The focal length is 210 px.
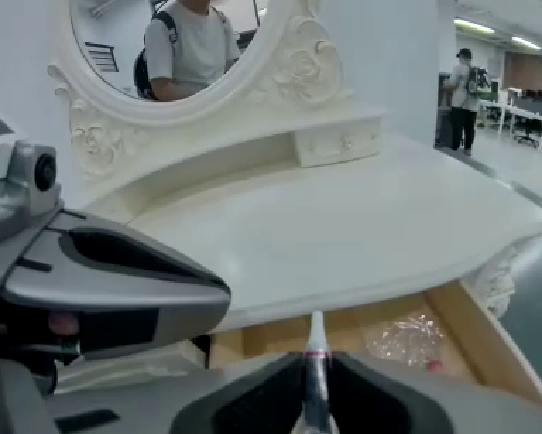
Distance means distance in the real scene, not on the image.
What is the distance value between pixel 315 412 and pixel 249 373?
0.047 m

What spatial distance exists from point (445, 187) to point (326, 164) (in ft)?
0.724

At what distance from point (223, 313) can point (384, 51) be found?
2.040 ft

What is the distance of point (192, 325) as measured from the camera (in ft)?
0.334

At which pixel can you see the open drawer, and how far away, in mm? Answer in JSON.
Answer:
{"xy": [501, 345], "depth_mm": 111}

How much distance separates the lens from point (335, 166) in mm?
396

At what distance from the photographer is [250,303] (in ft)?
0.599

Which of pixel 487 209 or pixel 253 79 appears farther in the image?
pixel 253 79

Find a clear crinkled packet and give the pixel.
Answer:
[410, 341]

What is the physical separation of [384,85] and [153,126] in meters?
0.552

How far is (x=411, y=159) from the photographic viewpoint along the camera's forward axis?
354mm

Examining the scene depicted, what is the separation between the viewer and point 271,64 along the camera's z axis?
411 mm

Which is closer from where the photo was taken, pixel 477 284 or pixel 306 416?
pixel 306 416

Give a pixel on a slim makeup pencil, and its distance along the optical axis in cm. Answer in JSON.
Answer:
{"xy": [316, 375], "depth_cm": 9.1}

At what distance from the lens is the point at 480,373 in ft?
0.436

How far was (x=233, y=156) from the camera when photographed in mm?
499

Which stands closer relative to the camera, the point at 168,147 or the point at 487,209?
the point at 487,209

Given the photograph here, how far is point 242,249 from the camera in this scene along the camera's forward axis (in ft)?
0.834

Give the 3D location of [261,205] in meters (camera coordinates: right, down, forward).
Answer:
(-0.014, -0.017, 0.333)

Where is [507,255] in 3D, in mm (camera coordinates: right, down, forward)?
(344, 46, 191)
